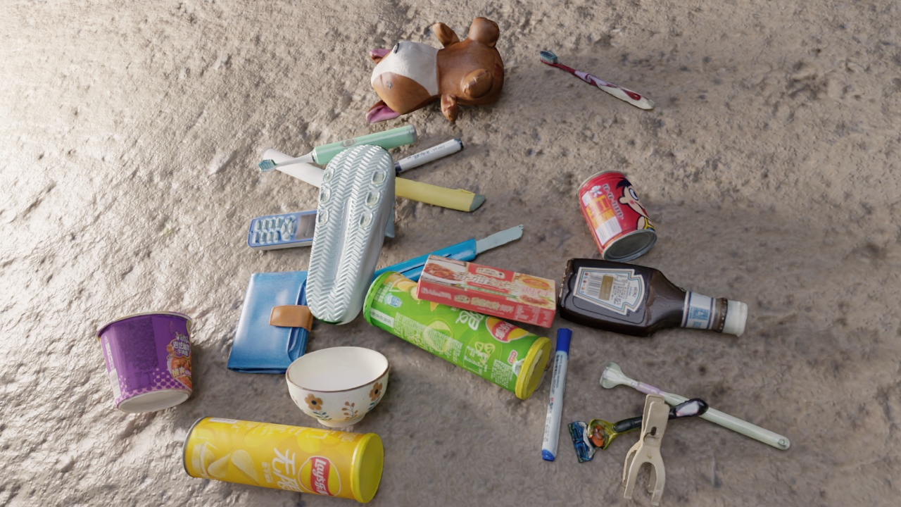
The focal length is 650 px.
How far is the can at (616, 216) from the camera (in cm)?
75.8
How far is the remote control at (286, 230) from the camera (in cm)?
88.0
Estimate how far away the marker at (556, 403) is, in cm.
70.5
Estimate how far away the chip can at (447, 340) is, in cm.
73.5
